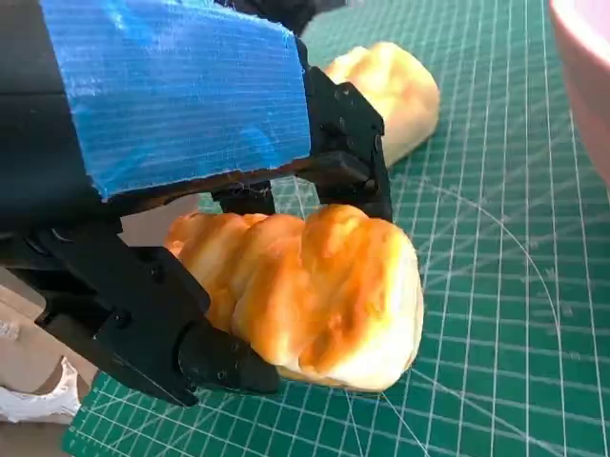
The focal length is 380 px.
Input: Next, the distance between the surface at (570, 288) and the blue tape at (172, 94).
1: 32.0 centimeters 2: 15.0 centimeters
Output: 2: 15.0 centimeters
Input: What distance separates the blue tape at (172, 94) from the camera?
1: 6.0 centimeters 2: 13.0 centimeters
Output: 1: 6.0 centimeters
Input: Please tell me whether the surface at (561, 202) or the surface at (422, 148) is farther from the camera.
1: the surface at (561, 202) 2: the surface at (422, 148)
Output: 2: the surface at (422, 148)
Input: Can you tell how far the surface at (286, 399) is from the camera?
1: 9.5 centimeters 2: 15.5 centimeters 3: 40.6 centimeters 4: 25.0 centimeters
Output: 2: 15.5 centimeters
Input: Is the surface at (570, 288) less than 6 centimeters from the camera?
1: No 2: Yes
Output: 1: No
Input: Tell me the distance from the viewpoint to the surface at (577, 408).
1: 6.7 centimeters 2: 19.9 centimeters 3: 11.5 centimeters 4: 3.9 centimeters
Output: 3: 11.5 centimeters
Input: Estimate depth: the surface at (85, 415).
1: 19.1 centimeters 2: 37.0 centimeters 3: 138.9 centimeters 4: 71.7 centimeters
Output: 1: 19.1 centimeters
